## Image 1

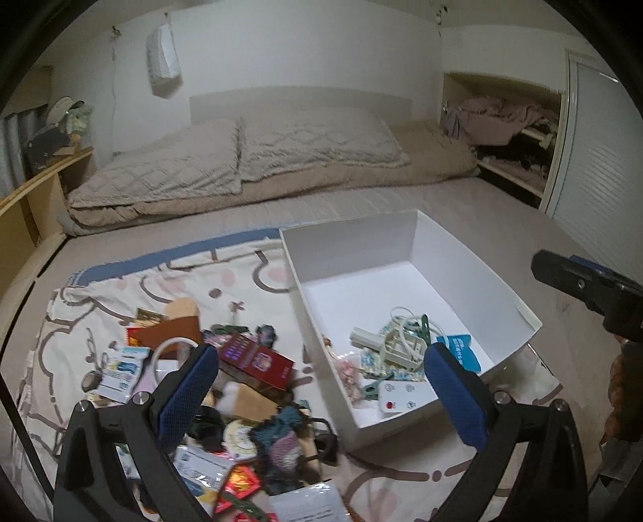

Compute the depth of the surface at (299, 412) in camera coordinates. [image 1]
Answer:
About 8.2 inches.
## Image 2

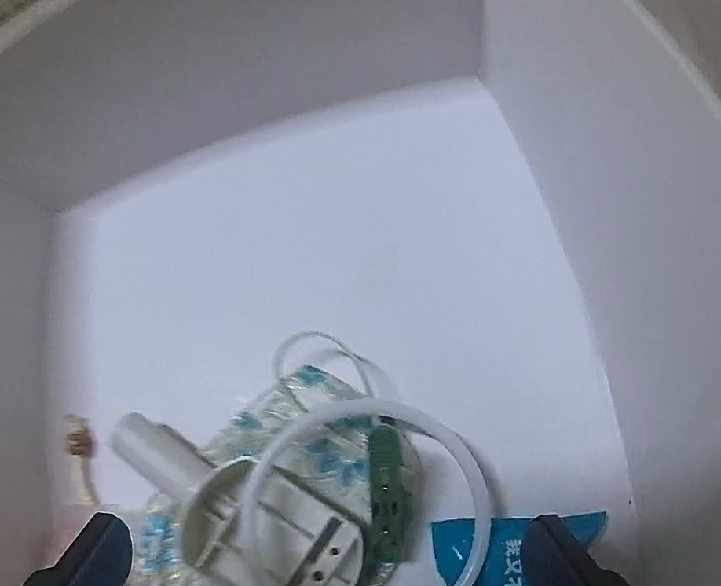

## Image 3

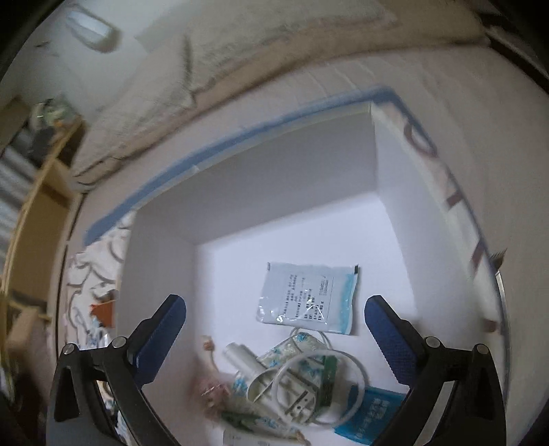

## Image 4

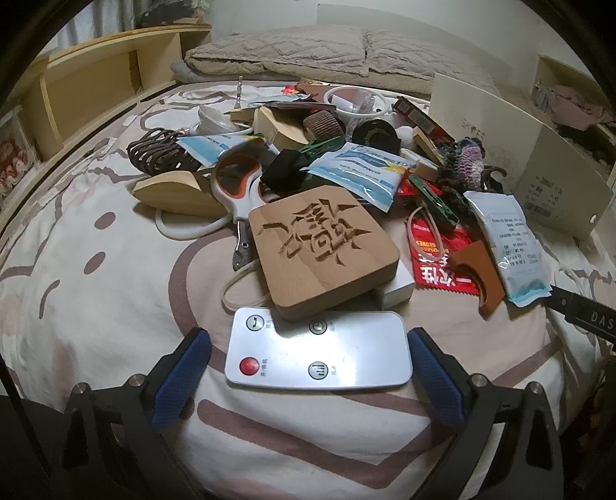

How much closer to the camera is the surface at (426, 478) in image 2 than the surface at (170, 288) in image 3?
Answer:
1.4 inches.
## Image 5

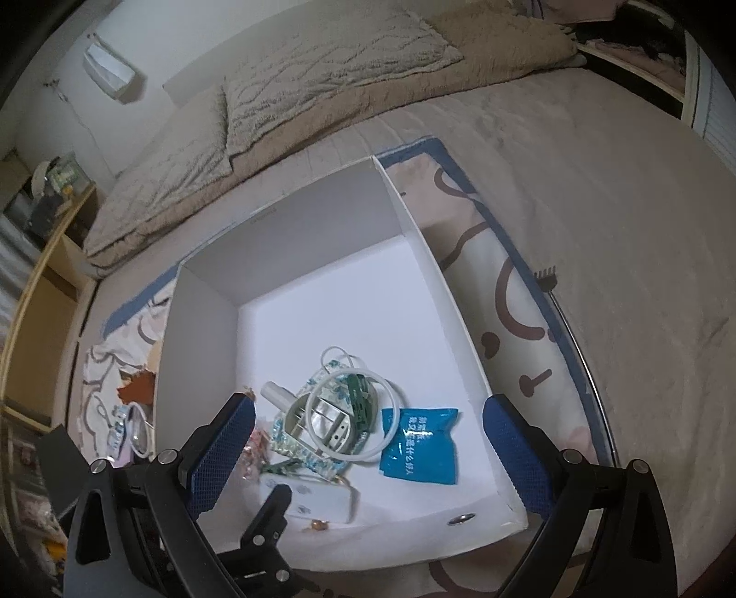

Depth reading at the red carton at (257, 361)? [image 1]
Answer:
About 10.1 inches.
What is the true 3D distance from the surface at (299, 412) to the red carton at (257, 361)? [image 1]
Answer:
About 3.1 inches.
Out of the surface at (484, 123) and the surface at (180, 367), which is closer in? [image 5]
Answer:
The surface at (180, 367).
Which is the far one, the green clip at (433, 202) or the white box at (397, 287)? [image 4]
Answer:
The green clip.
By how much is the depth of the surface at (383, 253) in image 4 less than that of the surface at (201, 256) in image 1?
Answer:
13.7 inches.
